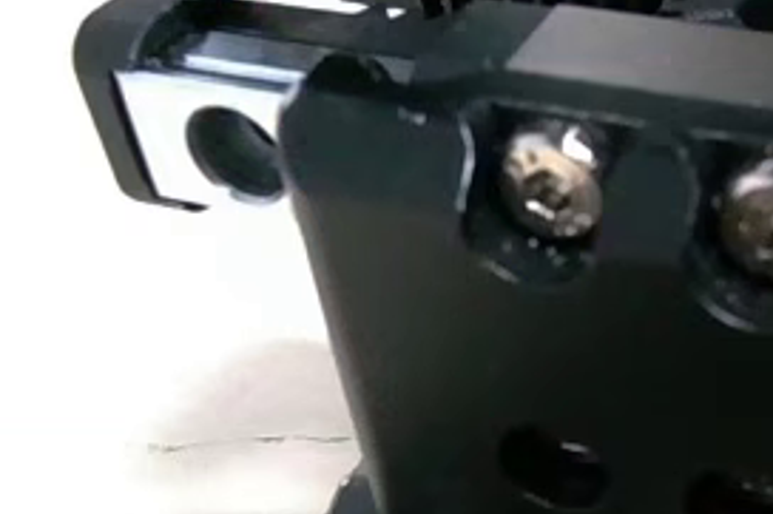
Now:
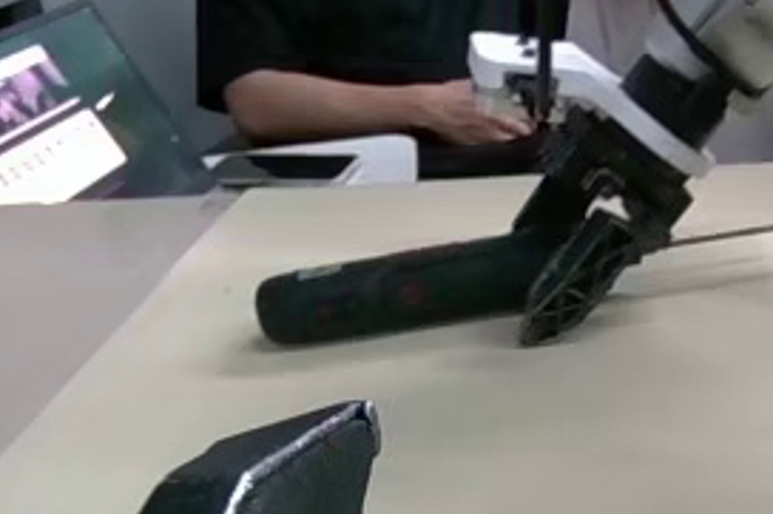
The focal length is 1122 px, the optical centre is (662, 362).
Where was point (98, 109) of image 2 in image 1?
out of view
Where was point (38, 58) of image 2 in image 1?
out of view
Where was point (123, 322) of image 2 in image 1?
out of view
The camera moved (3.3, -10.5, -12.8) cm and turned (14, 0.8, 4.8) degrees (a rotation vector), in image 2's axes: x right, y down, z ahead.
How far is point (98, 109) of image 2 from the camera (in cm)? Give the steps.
In image 1: out of view, so can't triangulate
Depth ≈ 103.8 cm
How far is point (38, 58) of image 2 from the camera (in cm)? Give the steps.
In image 1: out of view, so can't triangulate
Depth ≈ 98.5 cm
